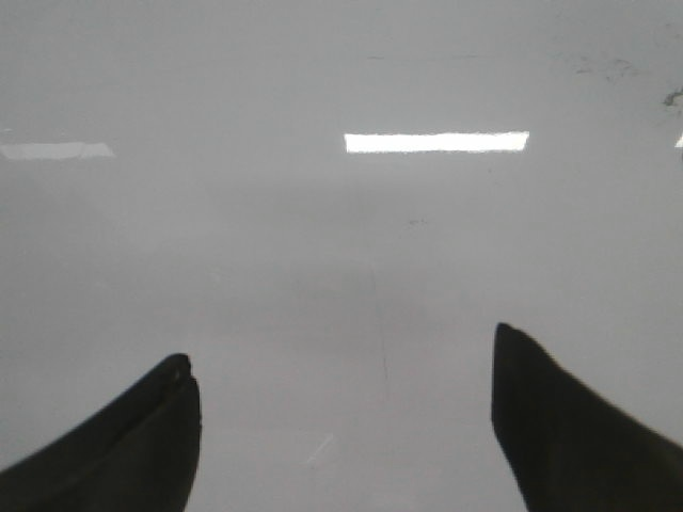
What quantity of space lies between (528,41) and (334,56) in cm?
11.3

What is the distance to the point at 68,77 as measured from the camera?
342 mm

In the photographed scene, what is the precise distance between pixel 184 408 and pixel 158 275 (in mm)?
267

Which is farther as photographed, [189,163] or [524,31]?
[189,163]

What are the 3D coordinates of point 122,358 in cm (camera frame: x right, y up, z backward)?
(-15.0, -8.0, -36.9)

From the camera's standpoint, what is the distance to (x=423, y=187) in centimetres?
32.6

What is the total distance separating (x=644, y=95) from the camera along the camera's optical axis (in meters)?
0.305

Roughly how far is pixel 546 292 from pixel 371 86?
6.57 inches

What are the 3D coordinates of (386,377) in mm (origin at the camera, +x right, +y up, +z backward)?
(32, -88, -349)

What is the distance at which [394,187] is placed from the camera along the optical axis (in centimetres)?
32.8

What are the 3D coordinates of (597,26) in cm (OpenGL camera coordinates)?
(14.7, 12.4, -30.1)

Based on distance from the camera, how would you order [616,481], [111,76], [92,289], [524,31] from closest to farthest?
[616,481], [524,31], [111,76], [92,289]

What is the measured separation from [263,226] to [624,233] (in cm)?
22.2

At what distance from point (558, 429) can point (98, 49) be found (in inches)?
13.73

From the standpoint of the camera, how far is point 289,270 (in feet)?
1.128

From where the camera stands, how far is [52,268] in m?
0.365

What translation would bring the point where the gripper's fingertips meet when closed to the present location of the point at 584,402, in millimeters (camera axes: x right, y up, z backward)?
(37, 6, 30)

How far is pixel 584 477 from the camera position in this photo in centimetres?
7.8

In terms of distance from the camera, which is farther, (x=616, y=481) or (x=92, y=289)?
(x=92, y=289)

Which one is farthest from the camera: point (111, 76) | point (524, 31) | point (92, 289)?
point (92, 289)

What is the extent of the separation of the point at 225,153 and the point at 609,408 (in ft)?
0.949

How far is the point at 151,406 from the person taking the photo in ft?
0.296

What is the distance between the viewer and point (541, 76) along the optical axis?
30.9 centimetres

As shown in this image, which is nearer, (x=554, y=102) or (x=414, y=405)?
(x=554, y=102)

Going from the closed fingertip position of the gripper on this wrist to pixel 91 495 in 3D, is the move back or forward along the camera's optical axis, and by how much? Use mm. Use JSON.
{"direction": "back", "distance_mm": 46}

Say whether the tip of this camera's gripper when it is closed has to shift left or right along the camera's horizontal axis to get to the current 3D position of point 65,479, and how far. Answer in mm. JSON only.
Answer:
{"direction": "left", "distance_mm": 39}

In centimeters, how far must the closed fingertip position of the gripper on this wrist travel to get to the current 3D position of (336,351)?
23.6
